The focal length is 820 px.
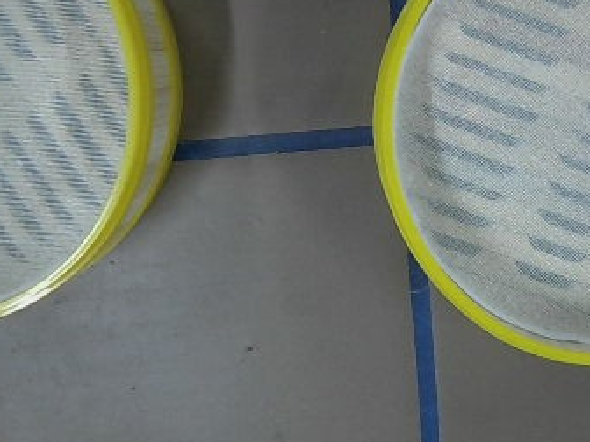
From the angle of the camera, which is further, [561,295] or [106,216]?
[561,295]

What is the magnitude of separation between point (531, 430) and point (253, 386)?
0.503ft

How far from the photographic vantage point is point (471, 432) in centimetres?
44.5

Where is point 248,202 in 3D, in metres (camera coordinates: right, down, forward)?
(-0.024, -0.010, 0.431)

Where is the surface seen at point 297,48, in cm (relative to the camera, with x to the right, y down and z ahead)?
(0.1, -8.8, 41.2)

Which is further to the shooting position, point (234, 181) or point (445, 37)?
point (234, 181)

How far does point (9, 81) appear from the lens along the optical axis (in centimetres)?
40.2

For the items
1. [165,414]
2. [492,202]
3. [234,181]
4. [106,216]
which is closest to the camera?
[106,216]

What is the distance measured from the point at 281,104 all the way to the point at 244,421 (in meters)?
0.17

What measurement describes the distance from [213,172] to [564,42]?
188mm

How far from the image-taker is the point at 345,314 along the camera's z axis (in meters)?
0.44

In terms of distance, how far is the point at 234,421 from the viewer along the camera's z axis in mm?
457

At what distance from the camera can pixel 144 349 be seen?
1.488ft

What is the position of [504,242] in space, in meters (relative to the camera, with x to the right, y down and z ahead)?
(0.104, 0.011, 0.397)

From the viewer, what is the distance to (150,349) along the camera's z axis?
0.45m

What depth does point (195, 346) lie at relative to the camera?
1.478 feet

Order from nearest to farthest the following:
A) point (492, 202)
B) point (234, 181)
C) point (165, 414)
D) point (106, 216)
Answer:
point (106, 216), point (492, 202), point (234, 181), point (165, 414)

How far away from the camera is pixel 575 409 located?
1.433ft

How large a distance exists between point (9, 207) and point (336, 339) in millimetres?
178

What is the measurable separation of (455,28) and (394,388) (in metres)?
0.20

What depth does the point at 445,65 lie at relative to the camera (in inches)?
14.97

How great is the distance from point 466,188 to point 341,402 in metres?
0.14

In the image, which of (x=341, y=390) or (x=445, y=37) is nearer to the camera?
(x=445, y=37)
